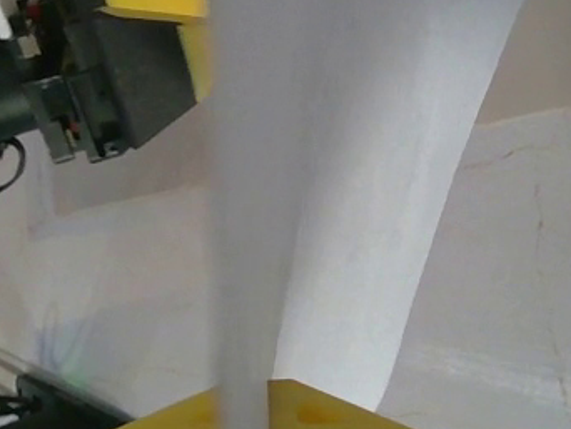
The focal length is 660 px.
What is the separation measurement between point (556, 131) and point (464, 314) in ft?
0.33

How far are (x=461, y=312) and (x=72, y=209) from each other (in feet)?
1.20

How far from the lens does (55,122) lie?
0.924 feet

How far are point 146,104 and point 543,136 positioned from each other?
0.17 metres

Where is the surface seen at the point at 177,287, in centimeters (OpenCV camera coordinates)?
(-7.9, 5.4, 48.4)

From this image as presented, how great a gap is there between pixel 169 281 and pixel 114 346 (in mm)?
106

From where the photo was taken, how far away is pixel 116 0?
25.7 centimetres

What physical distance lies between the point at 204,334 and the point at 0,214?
0.32m

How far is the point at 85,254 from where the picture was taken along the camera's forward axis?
1.857 ft

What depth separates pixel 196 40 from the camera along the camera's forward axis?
11.28 inches

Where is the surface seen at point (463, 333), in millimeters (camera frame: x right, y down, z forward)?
(89, 59, 335)

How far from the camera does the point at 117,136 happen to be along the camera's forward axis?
0.920ft

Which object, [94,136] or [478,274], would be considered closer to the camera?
[94,136]

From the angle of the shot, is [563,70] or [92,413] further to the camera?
[92,413]

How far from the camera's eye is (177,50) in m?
0.28

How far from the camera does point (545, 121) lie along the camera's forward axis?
291 mm

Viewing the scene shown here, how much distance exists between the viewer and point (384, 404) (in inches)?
14.68

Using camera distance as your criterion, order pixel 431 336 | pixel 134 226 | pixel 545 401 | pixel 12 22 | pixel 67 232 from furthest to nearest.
pixel 67 232 → pixel 134 226 → pixel 431 336 → pixel 545 401 → pixel 12 22

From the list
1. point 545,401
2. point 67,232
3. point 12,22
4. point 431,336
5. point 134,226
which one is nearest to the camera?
point 12,22

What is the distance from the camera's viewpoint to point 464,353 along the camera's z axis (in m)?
0.34

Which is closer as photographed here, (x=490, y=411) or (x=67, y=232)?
(x=490, y=411)

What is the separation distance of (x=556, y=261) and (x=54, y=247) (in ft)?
1.48

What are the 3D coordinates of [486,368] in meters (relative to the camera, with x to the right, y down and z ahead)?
(0.098, 0.075, 0.329)
